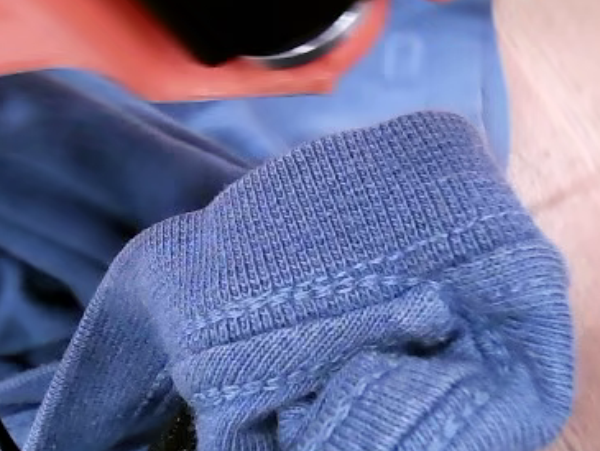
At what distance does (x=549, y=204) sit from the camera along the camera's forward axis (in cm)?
29.4

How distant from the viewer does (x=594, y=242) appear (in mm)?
283

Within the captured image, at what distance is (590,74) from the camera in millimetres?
320

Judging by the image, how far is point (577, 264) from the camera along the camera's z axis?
279mm

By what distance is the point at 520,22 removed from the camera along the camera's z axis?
33.8 centimetres

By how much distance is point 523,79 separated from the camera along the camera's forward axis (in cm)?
32.4

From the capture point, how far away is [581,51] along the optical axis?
326mm

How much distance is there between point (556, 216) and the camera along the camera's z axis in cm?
29.1

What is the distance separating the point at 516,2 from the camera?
343 millimetres
